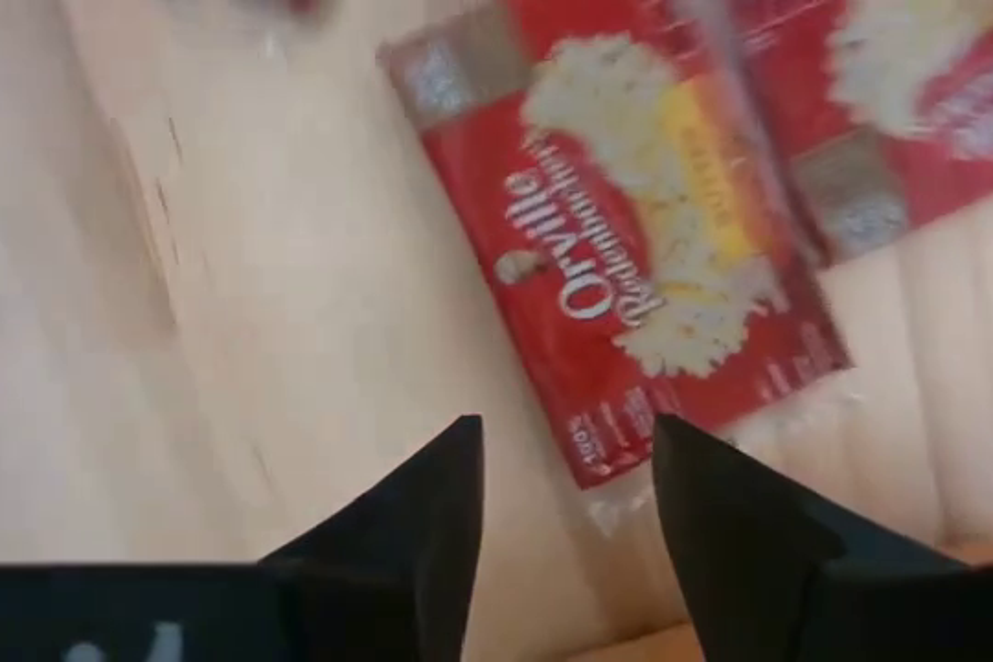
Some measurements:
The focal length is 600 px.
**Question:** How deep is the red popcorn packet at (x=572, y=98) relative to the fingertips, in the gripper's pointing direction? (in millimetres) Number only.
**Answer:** 120

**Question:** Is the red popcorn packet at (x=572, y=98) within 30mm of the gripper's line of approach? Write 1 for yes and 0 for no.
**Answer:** 0

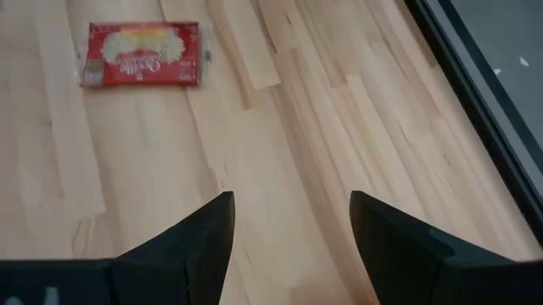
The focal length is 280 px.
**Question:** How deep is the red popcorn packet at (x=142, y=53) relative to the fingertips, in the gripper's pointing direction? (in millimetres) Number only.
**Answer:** 328

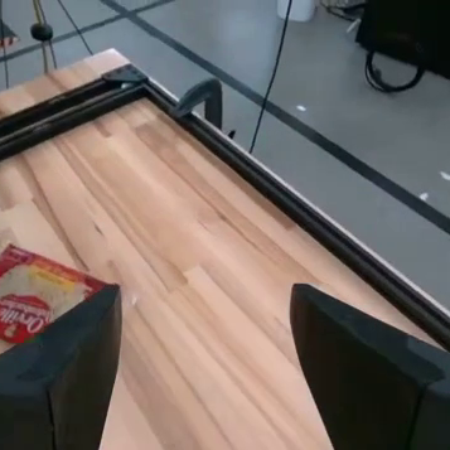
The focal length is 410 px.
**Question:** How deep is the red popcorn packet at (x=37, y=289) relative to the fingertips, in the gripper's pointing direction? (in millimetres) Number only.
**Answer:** 317

